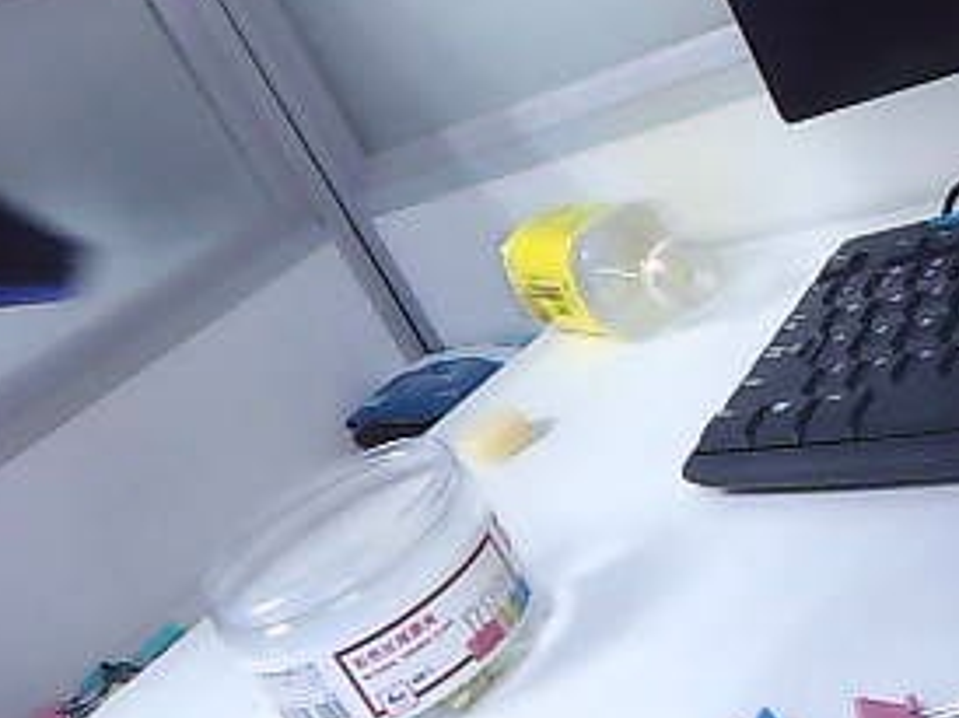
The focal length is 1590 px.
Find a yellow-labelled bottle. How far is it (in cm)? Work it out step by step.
Pixel: (593, 267)
Endpoints: (609, 208), (609, 334)
Size in pixels = 334 - 208 = 126 px
Actual size ≈ 6.0 cm
Depth = focal length · actual size / size in pixels = 1590 · 6.0 / 126 = 75.7 cm
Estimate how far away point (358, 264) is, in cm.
104.0
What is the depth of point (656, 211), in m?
0.757
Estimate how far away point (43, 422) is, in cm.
90.0
